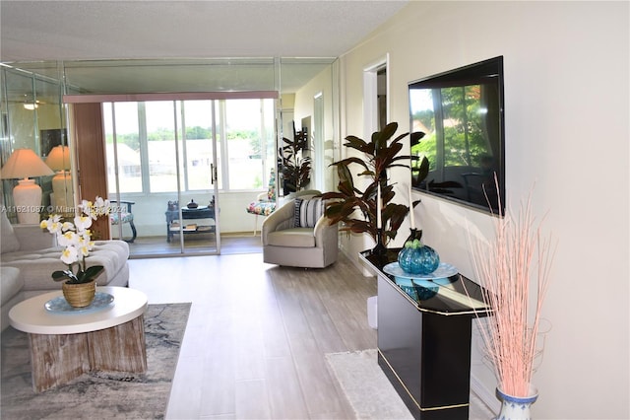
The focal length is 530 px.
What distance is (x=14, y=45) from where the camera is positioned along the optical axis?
225 inches

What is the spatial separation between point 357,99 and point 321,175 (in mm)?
1601

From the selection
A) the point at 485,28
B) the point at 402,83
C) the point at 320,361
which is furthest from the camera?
the point at 402,83

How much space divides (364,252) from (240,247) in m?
3.96

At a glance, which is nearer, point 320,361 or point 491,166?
point 491,166

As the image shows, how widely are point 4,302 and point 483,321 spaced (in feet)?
11.5

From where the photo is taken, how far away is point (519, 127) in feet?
8.56

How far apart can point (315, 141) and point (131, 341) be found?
439 cm

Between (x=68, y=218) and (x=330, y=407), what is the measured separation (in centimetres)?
537

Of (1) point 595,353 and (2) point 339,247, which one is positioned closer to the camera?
(1) point 595,353

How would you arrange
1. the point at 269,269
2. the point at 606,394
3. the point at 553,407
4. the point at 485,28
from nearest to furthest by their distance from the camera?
the point at 606,394, the point at 553,407, the point at 485,28, the point at 269,269

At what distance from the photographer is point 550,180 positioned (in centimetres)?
234

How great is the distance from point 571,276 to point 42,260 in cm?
414

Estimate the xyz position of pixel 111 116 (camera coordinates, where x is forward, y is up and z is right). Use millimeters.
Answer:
(7012, 1219, -2664)

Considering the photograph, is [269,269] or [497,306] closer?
[497,306]

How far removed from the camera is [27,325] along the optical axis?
3.12 m

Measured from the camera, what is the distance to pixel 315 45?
241 inches

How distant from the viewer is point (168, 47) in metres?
6.12

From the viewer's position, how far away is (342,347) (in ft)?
12.7

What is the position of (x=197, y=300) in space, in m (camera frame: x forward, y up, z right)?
(5.13, -0.86, -1.13)

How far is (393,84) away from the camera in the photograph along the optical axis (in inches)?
184

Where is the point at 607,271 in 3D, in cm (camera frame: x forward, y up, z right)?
(198, -23, 109)

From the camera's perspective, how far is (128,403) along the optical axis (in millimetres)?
3154
